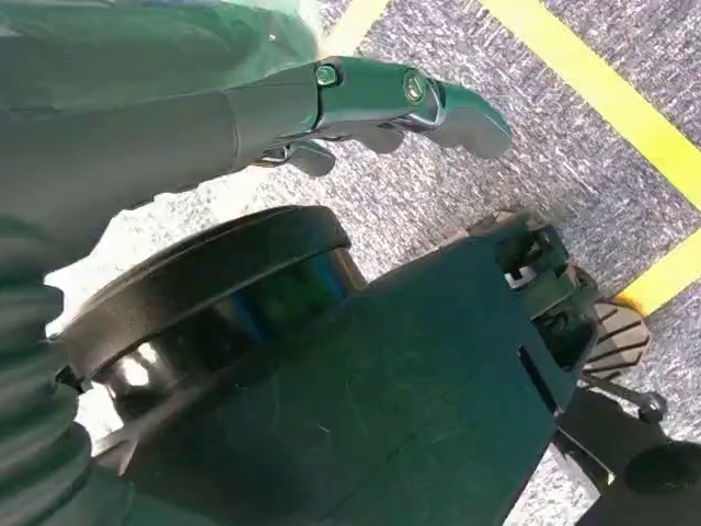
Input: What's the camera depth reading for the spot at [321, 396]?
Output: about 12 cm
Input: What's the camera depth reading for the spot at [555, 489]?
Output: about 42 cm
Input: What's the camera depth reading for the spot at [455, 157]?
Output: about 41 cm
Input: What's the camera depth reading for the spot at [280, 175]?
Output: about 48 cm
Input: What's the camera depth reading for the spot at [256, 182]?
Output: about 50 cm
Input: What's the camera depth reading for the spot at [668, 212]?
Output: about 35 cm
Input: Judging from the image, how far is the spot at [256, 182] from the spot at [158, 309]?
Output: about 39 cm
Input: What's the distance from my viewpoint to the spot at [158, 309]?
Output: about 12 cm
